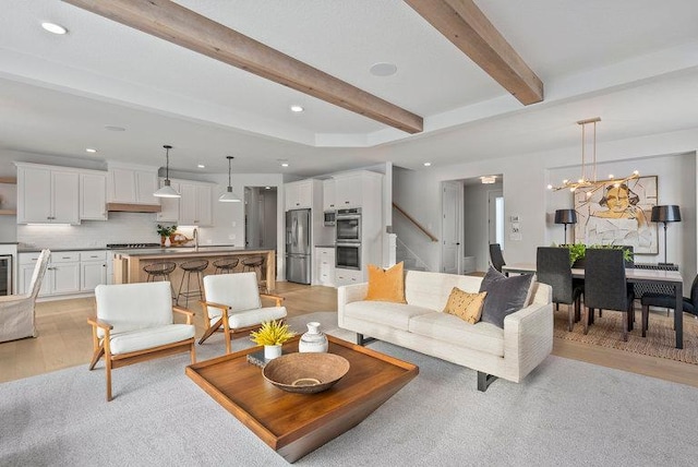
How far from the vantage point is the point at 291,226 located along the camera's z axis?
327 inches

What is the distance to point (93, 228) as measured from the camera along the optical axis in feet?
22.9

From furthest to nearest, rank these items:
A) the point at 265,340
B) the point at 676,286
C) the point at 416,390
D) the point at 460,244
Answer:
the point at 460,244 → the point at 676,286 → the point at 416,390 → the point at 265,340

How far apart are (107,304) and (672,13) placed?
4759 mm

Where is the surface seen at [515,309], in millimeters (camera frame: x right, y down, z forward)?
(1326, 605, 2855)

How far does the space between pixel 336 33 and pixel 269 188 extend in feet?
23.3

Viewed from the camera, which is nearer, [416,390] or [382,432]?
[382,432]

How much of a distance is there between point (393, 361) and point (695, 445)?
173 cm

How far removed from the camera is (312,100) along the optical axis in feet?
13.7

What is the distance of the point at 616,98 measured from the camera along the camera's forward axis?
3855mm

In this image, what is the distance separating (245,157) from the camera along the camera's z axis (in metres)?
6.82

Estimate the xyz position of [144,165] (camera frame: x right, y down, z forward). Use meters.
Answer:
(-4.14, -1.38, 7.25)

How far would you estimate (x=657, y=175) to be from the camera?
546 cm

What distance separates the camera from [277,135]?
5.02 metres

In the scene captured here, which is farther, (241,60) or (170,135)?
(170,135)

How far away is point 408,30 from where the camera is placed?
8.93 feet

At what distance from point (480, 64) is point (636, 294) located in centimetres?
376

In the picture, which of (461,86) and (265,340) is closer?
(265,340)

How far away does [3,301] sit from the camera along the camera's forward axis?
380 cm

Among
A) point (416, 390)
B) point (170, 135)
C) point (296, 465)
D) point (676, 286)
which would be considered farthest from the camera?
point (170, 135)

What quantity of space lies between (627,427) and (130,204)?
25.9 feet

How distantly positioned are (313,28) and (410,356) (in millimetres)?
2905

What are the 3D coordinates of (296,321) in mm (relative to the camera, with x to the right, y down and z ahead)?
(-699, 1160, 4730)
